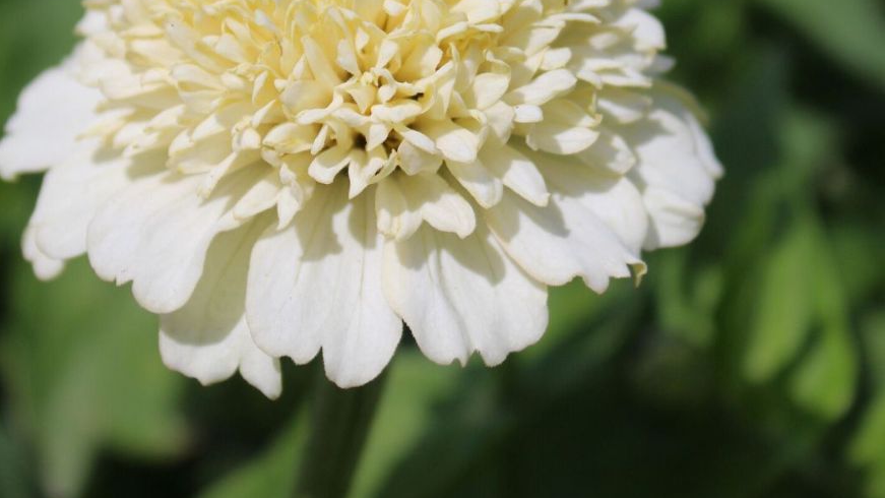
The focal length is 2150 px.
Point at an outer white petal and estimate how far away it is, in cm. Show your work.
Pixel: (324, 289)
Opposite edges: (312, 195), (336, 382)
Apparent size = sqrt((336 - 312)**2 + (382 - 195)**2) = 189 px
Real size ~ 1.8 cm
Distance = focal length * real size / apparent size = 2150 * 1.8 / 189 = 20.5 cm
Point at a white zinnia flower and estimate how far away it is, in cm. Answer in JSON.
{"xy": [360, 108], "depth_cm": 21.4}
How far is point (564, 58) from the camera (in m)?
0.217
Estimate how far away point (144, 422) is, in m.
0.300
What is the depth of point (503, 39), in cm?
22.0
